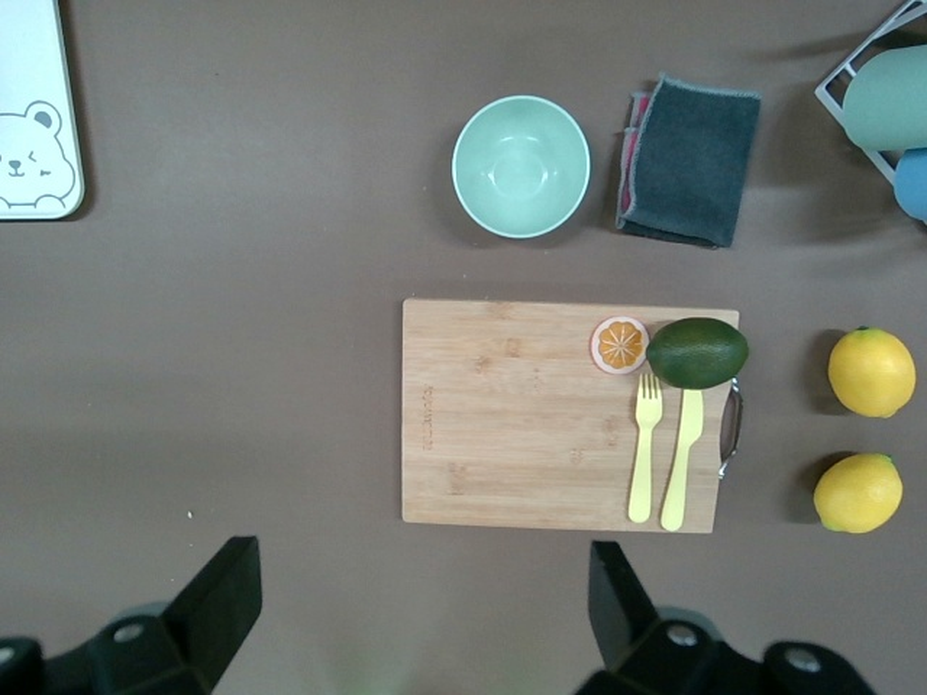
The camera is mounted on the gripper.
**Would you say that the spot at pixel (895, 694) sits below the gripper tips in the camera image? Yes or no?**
yes

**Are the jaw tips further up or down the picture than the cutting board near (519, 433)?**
down

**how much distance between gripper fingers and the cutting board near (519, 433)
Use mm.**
approx. 413 mm

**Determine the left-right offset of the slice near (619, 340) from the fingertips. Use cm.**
right by 16 cm

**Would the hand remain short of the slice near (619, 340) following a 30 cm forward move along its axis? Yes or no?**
yes

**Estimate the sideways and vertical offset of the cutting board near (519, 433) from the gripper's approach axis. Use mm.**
right by 68 mm; down by 72 mm

